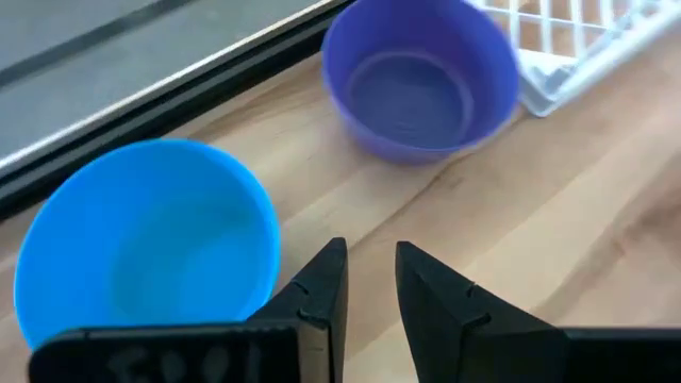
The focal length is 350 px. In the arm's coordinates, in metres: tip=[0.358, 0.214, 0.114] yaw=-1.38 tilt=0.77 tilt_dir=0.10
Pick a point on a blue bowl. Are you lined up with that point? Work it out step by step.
Blue bowl: at (149, 245)
Spot straight below the gripper: (347, 297)
Error right in the picture ≈ -0.117 m
Error up in the picture ≈ 0.028 m
Picture right, in the arm's axes = (cos(yaw), sin(yaw)) = (cos(-1.38), sin(-1.38)) = (0.190, -0.982)
Picture up, in the arm's axes = (-sin(yaw), cos(yaw)) = (0.982, 0.190)
Move = error right × picture right + error up × picture up = -0.117 × (0.190, -0.982) + 0.028 × (0.982, 0.190) = (0.005, 0.120) m
Target = tip + move = (0.358, 0.214) + (0.005, 0.120) = (0.363, 0.334) m
Length of the move = √(0.005² + 0.120²) = 0.120 m
Lined up (within 0.02 m)? 0.120 ≥ 0.02, so no
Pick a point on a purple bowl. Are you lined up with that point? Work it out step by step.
Purple bowl: at (419, 73)
Spot straight below the gripper: (347, 297)
Error right in the picture ≈ 0.053 m
Error up in the picture ≈ 0.158 m
Picture right, in the arm's axes = (cos(yaw), sin(yaw)) = (cos(-1.38), sin(-1.38)) = (0.190, -0.982)
Picture up, in the arm's axes = (-sin(yaw), cos(yaw)) = (0.982, 0.190)
Move = error right × picture right + error up × picture up = 0.053 × (0.190, -0.982) + 0.158 × (0.982, 0.190) = (0.165, -0.022) m
Target = tip + move = (0.358, 0.214) + (0.165, -0.022) = (0.523, 0.192) m
Length of the move = √(0.165² + (-0.022)²) = 0.166 m
Lined up (within 0.02 m)? 0.166 ≥ 0.02, so no
